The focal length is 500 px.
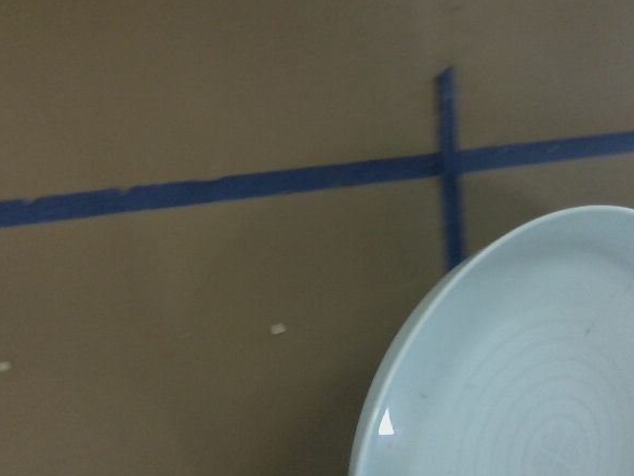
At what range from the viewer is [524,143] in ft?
0.735

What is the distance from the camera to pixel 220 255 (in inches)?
7.82

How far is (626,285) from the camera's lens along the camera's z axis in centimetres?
19.6

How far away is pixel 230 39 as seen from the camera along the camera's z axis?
0.655 ft

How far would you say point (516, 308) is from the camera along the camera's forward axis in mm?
187

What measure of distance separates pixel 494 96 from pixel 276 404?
0.527ft

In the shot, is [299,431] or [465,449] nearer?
[465,449]

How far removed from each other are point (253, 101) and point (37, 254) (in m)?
0.100

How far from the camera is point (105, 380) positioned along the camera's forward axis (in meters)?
0.190

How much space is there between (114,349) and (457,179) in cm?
15.6

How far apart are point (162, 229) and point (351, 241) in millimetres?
75

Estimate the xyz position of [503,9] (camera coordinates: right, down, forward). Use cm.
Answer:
(8.2, -10.0, 22.1)

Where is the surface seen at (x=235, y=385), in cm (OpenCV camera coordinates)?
(-3.3, 5.9, 20.0)

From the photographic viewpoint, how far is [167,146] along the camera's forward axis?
0.640ft

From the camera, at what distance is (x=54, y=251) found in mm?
187

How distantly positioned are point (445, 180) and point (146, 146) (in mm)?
123

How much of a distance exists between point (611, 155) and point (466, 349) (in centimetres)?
12.4

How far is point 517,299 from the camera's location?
186 mm

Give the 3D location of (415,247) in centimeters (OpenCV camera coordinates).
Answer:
(4.2, 0.4, 21.4)

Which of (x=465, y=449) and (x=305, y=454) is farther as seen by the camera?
(x=305, y=454)
